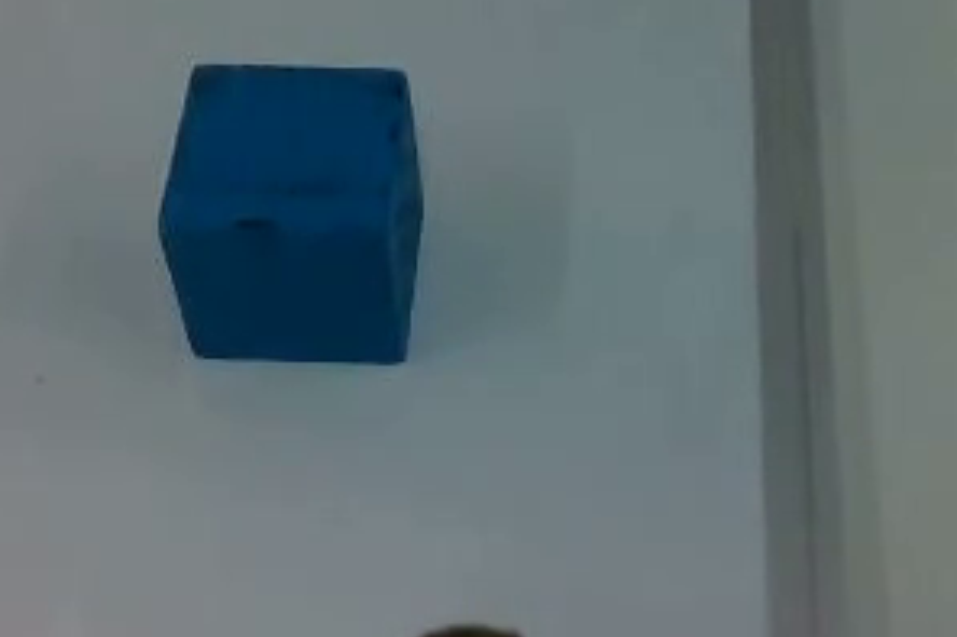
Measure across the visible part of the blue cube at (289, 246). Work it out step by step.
Actual span ~ 6.7 cm
Endpoints: (286, 359), (295, 68)
Apparent span = sqrt((295 - 286)**2 + (359 - 68)**2) = 291 px
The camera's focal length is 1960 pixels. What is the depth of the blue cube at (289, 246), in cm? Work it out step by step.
Depth = focal length * actual span / apparent span = 1960 * 6.7 / 291 = 45.1 cm
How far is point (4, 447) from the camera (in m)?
0.446
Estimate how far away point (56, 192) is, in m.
0.495
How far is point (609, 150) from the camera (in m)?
0.501
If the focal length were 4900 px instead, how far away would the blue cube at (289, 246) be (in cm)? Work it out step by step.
Depth = focal length * actual span / apparent span = 4900 * 6.7 / 291 = 112.8 cm
